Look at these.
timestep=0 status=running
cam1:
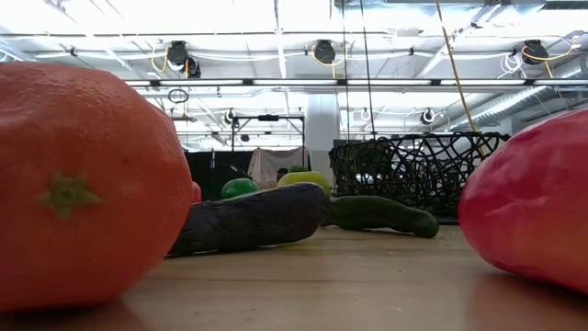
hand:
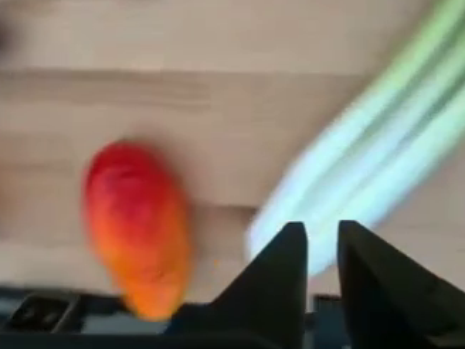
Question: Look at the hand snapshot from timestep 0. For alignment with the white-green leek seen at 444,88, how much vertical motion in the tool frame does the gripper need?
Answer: Go 0.2 in up.

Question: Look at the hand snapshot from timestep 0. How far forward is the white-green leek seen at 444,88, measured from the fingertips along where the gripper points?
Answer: About 5.9 in.

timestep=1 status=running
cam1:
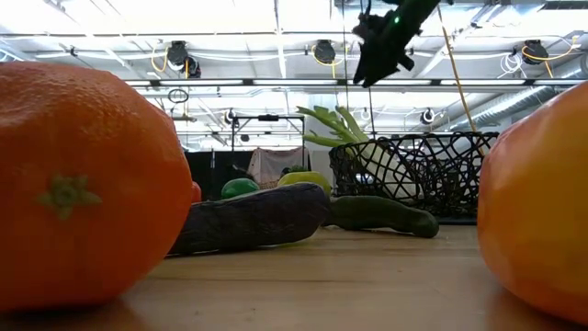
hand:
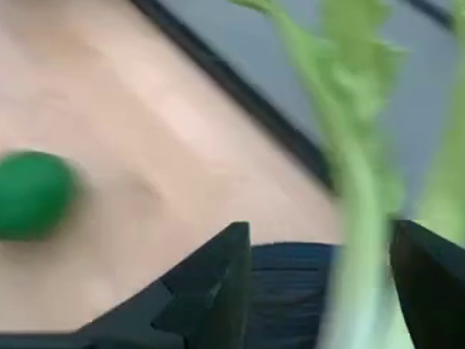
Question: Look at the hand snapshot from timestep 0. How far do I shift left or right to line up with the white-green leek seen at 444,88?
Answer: Around 3.2 in right.

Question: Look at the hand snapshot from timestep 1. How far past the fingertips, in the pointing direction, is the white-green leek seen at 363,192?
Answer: Approximately 3.7 in.

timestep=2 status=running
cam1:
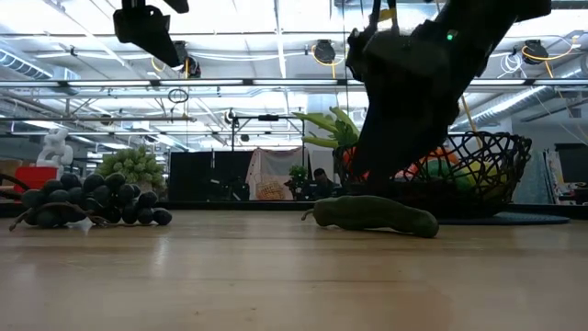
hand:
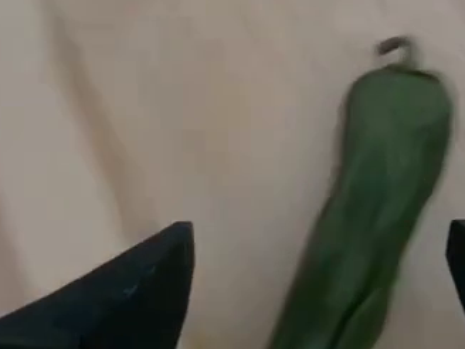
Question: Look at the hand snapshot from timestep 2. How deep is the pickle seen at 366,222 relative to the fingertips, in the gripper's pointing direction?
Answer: Around 0.7 in forward.

